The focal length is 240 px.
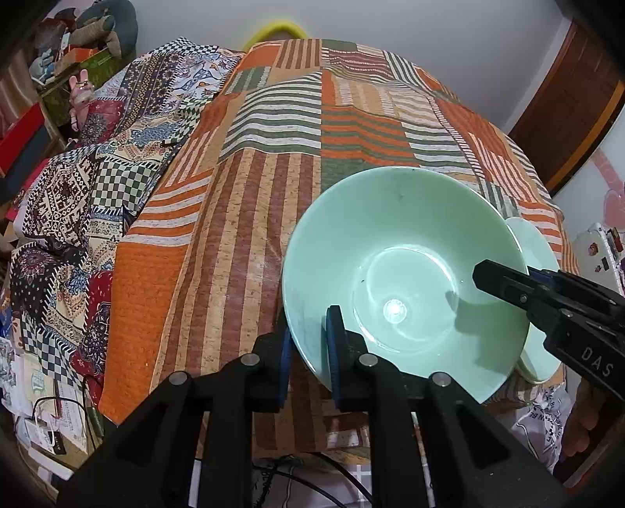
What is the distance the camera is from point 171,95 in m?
0.497

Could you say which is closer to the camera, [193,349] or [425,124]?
[193,349]

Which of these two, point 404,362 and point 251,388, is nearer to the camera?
point 251,388

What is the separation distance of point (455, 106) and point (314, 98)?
0.974ft

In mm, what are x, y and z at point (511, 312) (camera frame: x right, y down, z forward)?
(129, 39, 114)

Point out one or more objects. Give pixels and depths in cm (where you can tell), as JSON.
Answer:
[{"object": "bunched patterned quilt", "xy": [98, 187]}, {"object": "mint-green bowl", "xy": [391, 242], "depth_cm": 16.3}]

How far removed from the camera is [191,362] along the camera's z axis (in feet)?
0.422

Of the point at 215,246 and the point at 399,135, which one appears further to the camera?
the point at 399,135

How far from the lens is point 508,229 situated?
12.1 centimetres

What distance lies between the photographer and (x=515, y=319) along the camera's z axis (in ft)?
0.357

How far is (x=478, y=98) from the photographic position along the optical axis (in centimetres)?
134.2

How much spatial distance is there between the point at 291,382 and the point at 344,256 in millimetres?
87

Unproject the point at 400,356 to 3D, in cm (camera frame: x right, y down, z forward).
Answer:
(5.6, 6.7, 13.8)

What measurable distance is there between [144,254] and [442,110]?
490mm

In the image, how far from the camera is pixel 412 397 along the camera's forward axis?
0.061 m

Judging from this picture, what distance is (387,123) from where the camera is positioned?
28.7cm

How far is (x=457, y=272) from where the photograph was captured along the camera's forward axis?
0.153m

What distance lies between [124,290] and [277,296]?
0.149 meters
